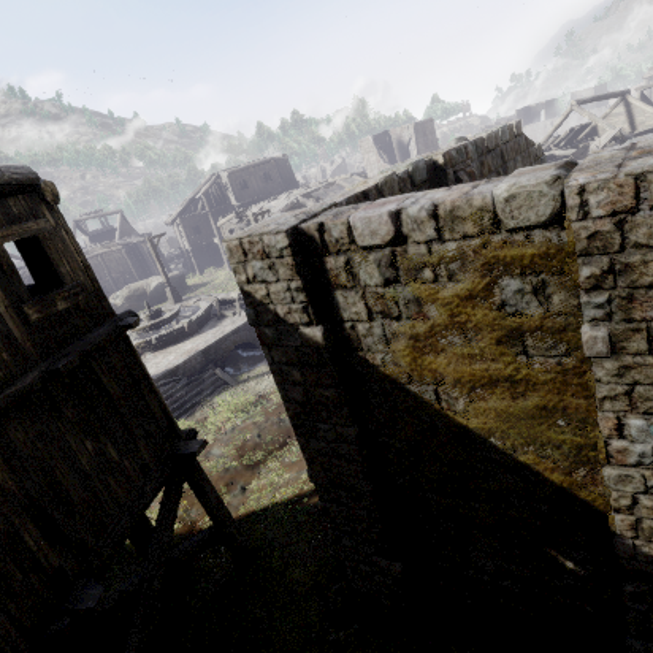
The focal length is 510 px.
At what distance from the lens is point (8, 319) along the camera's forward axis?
302 inches

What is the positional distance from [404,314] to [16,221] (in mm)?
6290

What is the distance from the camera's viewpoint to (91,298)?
9.34 meters

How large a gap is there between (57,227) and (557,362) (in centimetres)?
820

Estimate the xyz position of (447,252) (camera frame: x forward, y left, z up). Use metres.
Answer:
(5.53, -1.35, 0.82)

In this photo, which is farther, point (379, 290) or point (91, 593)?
point (91, 593)

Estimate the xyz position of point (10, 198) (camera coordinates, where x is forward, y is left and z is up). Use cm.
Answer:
(823, 491, 199)

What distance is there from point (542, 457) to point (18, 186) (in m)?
8.71

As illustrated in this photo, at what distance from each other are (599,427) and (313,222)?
4.11m

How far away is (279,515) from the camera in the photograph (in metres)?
13.8

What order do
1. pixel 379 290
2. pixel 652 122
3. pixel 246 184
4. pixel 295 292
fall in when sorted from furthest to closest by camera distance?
pixel 246 184
pixel 652 122
pixel 295 292
pixel 379 290

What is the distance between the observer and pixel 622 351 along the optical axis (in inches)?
181

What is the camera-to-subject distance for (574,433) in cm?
560

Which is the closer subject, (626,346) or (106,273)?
(626,346)

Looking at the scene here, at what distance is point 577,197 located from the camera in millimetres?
4234

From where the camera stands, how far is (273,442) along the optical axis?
60.0 ft

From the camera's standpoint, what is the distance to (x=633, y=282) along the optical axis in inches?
168

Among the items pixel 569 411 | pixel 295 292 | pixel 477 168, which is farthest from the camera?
pixel 477 168

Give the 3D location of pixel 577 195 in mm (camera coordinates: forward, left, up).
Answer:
(4226, -2167, 1126)

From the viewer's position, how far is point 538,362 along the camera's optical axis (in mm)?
5466

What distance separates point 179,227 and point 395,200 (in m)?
48.0

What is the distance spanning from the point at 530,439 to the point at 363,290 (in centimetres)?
274

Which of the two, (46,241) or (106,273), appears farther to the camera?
(106,273)
